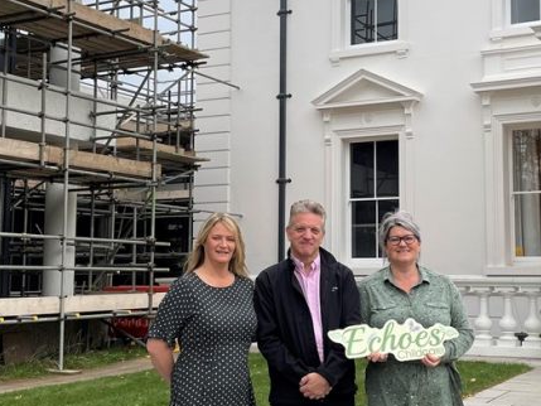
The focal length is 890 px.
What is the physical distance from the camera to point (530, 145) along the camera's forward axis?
1502 cm

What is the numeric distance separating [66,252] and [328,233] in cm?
478

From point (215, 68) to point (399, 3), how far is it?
4069 mm

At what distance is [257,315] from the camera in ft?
14.4

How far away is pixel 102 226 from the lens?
2136cm

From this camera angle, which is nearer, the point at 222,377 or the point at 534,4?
the point at 222,377

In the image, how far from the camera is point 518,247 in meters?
15.0

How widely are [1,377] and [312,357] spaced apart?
30.9 feet

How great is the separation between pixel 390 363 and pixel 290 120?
13.1m

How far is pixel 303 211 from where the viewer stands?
4345 millimetres

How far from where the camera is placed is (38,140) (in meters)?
15.4

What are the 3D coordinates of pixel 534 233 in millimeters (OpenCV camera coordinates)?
(4452, 522, 14882)

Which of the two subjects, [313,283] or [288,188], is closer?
[313,283]

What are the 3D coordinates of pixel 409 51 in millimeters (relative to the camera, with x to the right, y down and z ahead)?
(2519, -2759, 15995)

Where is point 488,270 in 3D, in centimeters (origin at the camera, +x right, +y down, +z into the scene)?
(365, 113, 1478)

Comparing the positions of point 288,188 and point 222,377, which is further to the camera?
point 288,188

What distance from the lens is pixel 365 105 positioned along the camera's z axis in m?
16.2

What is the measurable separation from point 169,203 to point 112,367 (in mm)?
7211

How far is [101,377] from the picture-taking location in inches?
488

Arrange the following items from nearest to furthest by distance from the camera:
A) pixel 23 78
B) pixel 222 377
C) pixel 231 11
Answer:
1. pixel 222 377
2. pixel 23 78
3. pixel 231 11

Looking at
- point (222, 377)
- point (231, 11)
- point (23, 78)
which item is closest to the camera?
point (222, 377)

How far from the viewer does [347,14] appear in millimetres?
16939

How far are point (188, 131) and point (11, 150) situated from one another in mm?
6097
